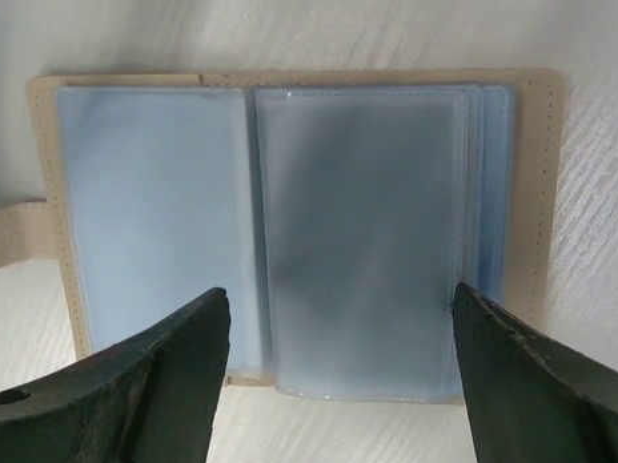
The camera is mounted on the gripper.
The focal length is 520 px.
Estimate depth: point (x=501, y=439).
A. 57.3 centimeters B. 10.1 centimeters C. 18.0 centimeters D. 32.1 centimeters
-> B. 10.1 centimeters
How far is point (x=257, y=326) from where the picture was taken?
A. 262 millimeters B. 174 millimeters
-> B. 174 millimeters
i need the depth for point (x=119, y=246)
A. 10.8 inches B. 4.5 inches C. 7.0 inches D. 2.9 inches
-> C. 7.0 inches
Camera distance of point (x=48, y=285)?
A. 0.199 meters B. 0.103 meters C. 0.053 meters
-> A. 0.199 meters
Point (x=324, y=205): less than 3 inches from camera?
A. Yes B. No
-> B. No
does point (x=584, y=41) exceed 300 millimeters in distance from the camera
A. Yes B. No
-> B. No
